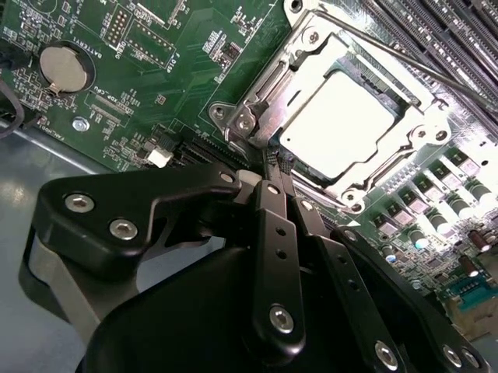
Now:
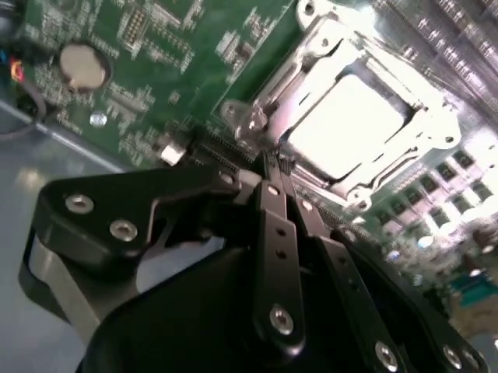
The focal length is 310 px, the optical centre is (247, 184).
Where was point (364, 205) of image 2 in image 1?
[358, 207]
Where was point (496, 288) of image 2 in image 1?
[495, 290]
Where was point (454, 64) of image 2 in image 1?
[441, 60]
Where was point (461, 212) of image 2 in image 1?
[457, 212]
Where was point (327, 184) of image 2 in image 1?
[320, 187]
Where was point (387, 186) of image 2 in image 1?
[380, 187]
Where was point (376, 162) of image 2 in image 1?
[370, 161]
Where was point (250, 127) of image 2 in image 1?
[240, 128]
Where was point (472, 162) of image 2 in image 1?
[465, 159]
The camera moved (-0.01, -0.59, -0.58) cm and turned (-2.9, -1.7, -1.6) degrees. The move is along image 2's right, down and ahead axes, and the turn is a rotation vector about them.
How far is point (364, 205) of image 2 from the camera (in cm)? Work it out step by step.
Match in image 1: (358, 207)
Lens distortion: small
Without the rotation = (358, 207) rotated by (2.9, 1.7, 1.6) degrees = (368, 195)
Parallax in y = 195 - 205 = -10 px
Pixels from centre = 195 - 184 = 11 px
Depth = (focal length * move down - pixels from centre * move ahead) / parallax = (310 * (-0.59) - 11 * (-0.58)) / (-10) = (-182.9 - (-6.38)) / (-10) = -176.52 / (-10) = 17.7 cm
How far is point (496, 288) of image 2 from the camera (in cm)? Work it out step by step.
Match in image 1: (495, 290)
Lens distortion: small
Without the rotation = (495, 290) rotated by (2.9, 1.7, 1.6) degrees = (503, 282)
Parallax in x = 503 - 496 = 7 px, too small to triangulate
Depth: about 20.1 cm
